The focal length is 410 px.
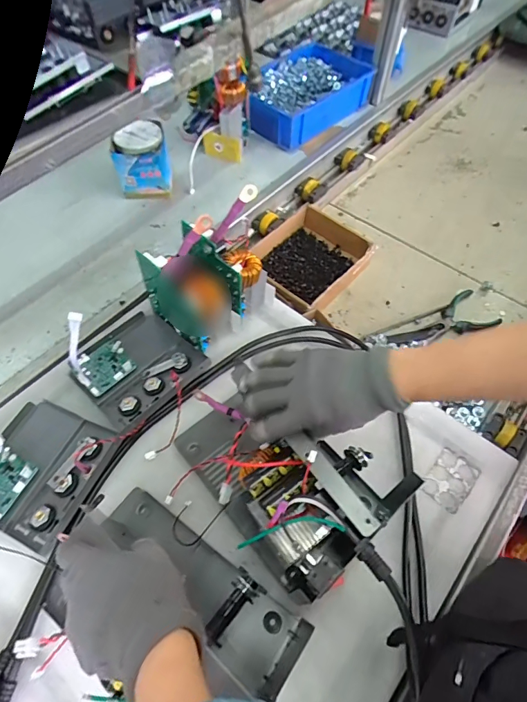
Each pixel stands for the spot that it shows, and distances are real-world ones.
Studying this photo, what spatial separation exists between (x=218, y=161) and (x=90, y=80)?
17.52 inches

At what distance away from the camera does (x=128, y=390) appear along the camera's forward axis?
0.59 meters

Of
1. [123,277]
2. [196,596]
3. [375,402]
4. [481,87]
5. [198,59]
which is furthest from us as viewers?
[481,87]

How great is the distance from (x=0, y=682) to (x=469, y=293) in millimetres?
883

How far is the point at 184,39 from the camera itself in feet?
2.51

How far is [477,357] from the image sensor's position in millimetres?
345

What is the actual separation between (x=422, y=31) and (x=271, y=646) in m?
1.28

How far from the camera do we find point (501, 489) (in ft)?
1.74

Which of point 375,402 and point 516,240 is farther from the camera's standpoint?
point 516,240

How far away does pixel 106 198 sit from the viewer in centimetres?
79.3

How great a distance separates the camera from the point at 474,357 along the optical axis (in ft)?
1.14

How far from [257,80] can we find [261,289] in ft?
0.97

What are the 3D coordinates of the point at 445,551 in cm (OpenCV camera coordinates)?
(21.4, 23.6, 48.6)

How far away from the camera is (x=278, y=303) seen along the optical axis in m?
0.69

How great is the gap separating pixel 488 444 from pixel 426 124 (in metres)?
0.77

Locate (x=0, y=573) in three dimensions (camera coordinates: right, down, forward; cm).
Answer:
(-30.4, 25.7, 47.7)

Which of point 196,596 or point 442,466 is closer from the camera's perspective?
point 196,596

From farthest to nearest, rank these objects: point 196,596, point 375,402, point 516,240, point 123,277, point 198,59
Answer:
point 516,240, point 123,277, point 198,59, point 196,596, point 375,402

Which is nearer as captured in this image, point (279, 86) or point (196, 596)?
point (196, 596)

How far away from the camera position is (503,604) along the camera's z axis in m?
0.40

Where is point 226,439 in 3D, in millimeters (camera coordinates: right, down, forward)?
(-49, 118, 550)

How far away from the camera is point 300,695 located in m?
0.42

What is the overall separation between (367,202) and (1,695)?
37.38 inches
